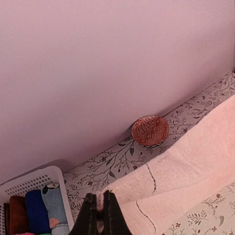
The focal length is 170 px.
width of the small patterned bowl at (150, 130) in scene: 11.6 cm.
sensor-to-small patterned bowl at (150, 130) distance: 53.6 cm.
